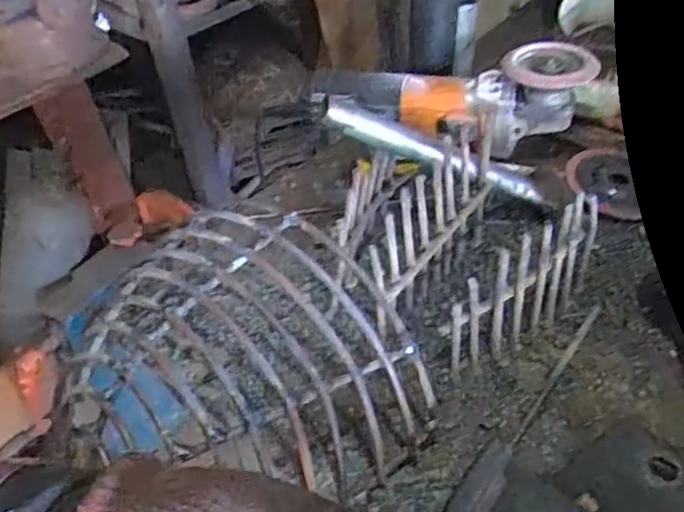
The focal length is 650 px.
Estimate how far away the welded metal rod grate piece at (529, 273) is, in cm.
45.4
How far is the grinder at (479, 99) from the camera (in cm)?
62.7
